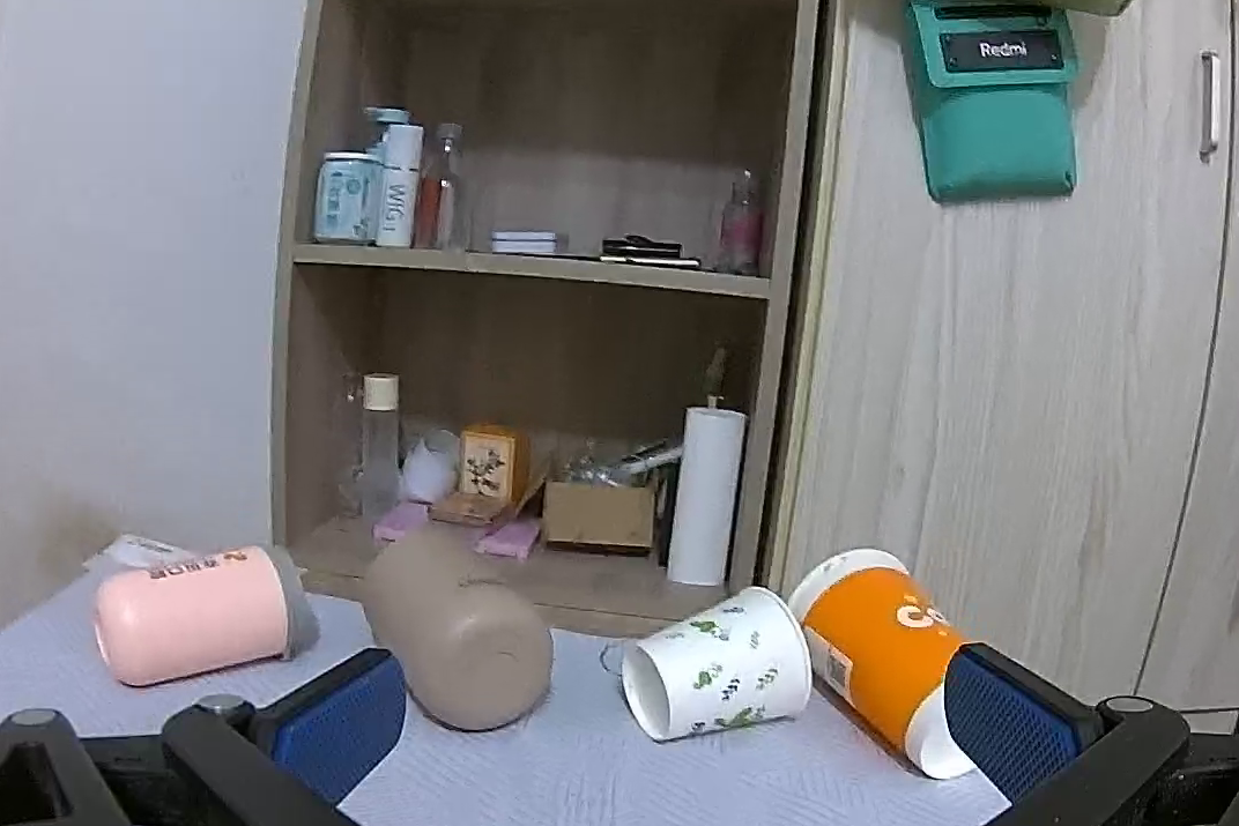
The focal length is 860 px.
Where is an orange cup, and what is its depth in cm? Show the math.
Location: (884, 648)
Edge pixels: (850, 704), (948, 623)
Size in the image = √((948 - 850)² + (704 - 623)²) = 127 px
Real size ≈ 6.9 cm
Depth = focal length · real size / size in the image = 860 · 6.9 / 127 = 46.7 cm
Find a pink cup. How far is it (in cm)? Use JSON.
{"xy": [216, 611], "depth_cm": 39.8}
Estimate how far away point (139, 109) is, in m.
1.057
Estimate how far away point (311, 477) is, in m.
0.872
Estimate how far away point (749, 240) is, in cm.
97.1
